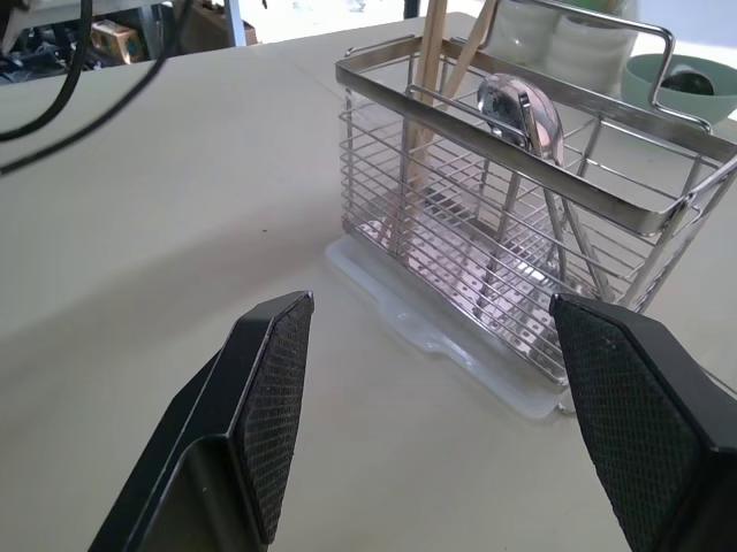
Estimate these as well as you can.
quick q: the spot at x=389, y=309 farther from cam than the metal spoon seen at x=518, y=116? (yes/no)
Don't guess: give "None" if it isn't shown. Yes
